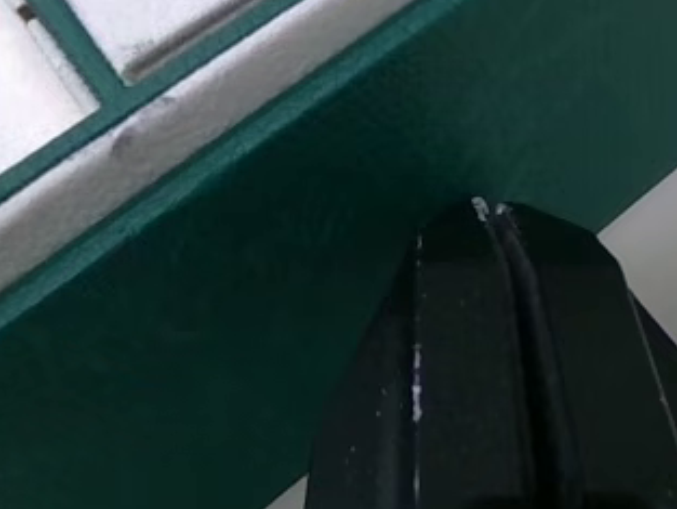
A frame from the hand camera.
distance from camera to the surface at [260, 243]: 8.6cm
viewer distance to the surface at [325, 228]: 8.9cm
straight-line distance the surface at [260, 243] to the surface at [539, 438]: 3.5cm
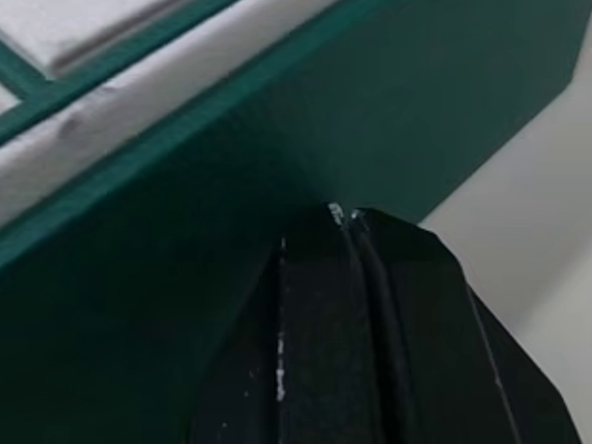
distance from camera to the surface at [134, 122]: 7.4cm
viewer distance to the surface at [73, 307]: 7.6cm
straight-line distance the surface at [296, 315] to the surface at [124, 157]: 2.3cm
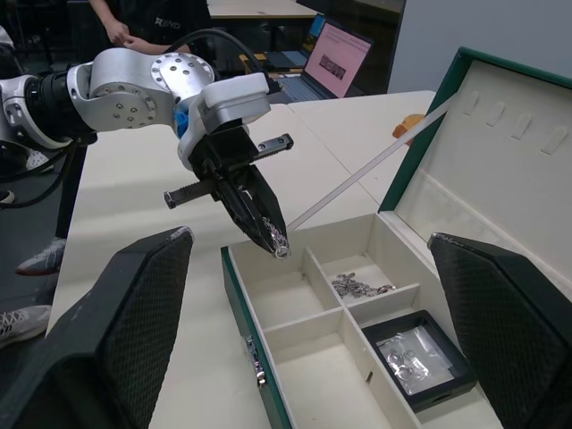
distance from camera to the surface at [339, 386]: 27.6cm
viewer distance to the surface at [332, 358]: 29.4cm
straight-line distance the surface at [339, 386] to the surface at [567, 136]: 25.5cm
